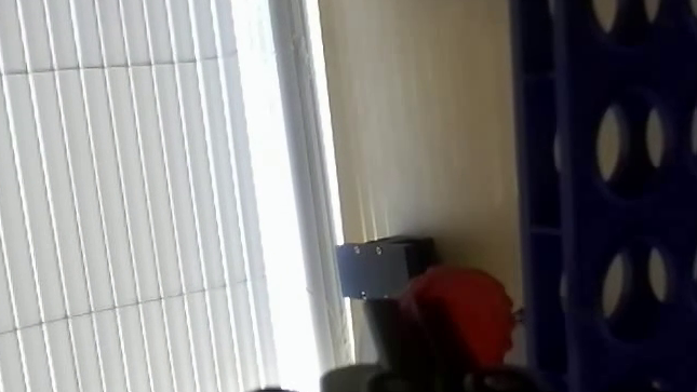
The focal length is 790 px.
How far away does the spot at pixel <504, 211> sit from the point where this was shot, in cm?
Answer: around 57.2cm
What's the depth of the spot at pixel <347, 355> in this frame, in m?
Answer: around 0.785m
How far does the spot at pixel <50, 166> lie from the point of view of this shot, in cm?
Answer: around 66.4cm
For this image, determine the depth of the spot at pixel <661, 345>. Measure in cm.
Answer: around 20.2cm
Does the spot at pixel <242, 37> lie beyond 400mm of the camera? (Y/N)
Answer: Y
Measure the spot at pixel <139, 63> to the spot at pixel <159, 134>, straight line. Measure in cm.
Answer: around 6.6cm
